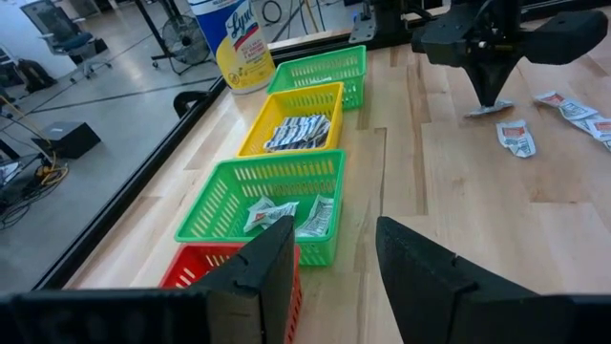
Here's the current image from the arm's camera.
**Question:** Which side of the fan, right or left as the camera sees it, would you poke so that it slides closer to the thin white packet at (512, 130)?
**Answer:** left

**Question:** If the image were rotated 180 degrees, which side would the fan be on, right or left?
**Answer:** right

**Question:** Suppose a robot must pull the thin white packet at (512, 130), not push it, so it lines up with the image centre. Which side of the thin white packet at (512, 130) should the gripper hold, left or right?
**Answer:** left

